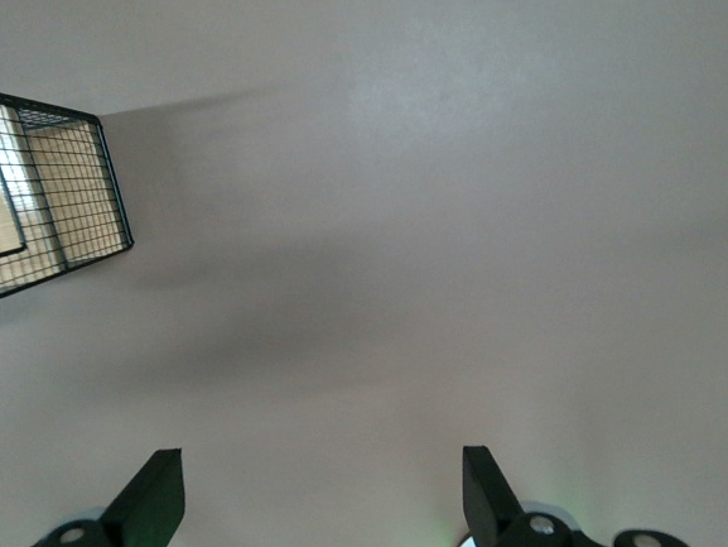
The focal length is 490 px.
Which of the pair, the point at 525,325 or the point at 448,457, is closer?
the point at 525,325

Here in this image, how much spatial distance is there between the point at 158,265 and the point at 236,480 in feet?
1.02

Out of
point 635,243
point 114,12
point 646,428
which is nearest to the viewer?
point 114,12

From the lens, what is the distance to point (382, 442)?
65.6cm

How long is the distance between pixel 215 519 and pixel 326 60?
62.3 centimetres

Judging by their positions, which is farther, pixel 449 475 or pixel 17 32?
pixel 449 475

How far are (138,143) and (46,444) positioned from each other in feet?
1.39

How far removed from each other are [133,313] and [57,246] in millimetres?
181

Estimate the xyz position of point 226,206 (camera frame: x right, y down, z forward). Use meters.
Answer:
(-0.164, -0.080, 0.580)

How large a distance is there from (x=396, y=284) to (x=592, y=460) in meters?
0.37

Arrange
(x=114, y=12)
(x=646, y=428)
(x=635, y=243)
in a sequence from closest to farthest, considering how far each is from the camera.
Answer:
(x=114, y=12) → (x=635, y=243) → (x=646, y=428)

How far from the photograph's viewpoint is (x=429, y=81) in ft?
1.83

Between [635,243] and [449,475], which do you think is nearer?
[635,243]

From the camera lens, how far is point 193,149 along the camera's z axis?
56.5 cm

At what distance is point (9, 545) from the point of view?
0.68 meters

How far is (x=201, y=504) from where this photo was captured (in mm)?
670

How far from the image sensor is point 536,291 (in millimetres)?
615

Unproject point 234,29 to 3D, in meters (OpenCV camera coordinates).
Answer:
(-0.144, -0.270, 0.538)

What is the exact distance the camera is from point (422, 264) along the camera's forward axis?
60.3 cm

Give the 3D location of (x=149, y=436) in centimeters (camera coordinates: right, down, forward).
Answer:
(-28.8, 21.9, 64.4)

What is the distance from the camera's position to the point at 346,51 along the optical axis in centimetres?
54.7

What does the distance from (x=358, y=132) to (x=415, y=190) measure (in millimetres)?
95

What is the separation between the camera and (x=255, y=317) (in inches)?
24.09
